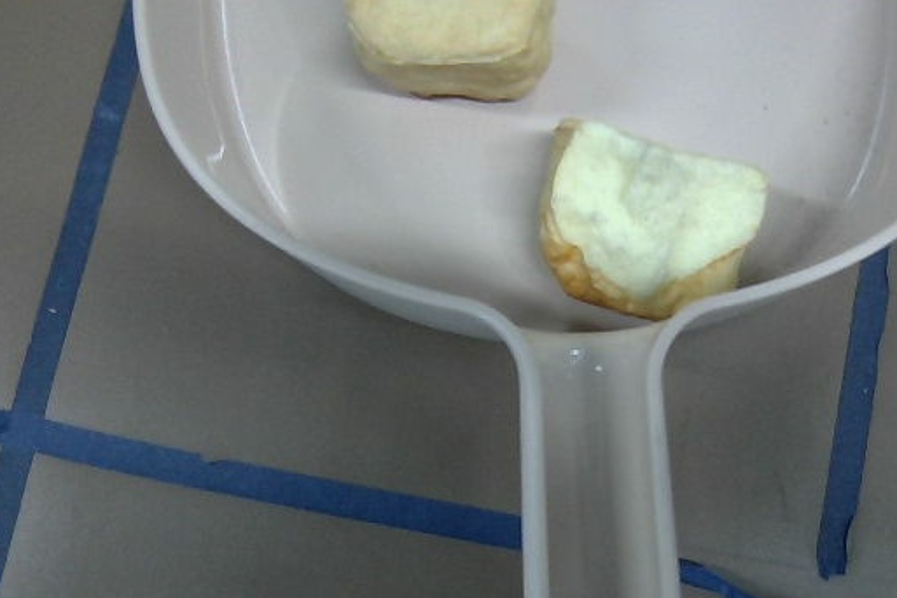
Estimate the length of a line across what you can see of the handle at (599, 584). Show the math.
True size ≈ 3.0 cm
Endpoints: (524, 588), (678, 580)
Apparent size = √((678 - 524)² + (588 - 580)²) = 154 px
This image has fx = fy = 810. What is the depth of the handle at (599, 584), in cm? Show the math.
Depth = focal length · true size / apparent size = 810 · 3.0 / 154 = 15.8 cm
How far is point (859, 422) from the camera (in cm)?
24.0
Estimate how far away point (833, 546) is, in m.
0.235
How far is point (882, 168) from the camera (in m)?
0.235
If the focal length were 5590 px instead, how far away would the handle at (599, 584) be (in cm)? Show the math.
Depth = focal length · true size / apparent size = 5590 · 3.0 / 154 = 108.9 cm
